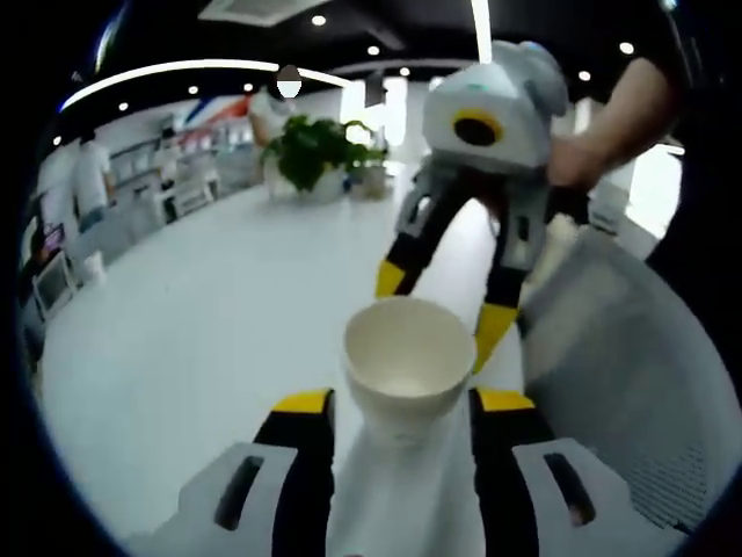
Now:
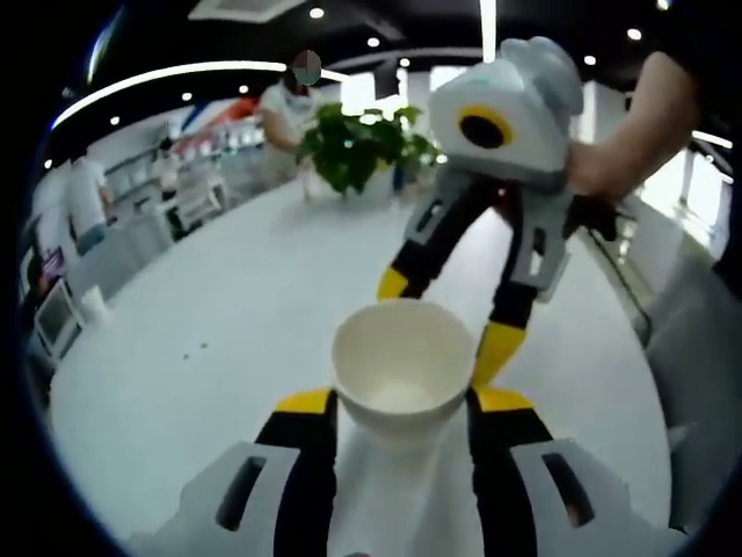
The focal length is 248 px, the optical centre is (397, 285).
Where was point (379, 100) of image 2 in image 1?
[368, 108]
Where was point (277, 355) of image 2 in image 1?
[207, 294]
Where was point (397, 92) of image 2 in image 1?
[383, 101]
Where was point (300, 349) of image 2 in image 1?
[221, 291]
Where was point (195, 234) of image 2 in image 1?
[182, 221]
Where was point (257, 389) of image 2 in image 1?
[189, 312]
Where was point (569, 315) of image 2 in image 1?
[436, 287]
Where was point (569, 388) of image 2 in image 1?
hidden
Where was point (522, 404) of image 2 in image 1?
on the gripper
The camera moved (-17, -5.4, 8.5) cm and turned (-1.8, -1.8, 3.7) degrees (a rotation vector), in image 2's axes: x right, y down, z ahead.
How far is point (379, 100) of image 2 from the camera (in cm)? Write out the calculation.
Same point in image 1: (368, 108)
Lens distortion: too large to triangulate
Depth by eye ≈ 173.5 cm
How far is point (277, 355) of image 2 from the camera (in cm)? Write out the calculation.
Same point in image 1: (207, 294)
Lens distortion: too large to triangulate
Depth by eye ≈ 24.7 cm
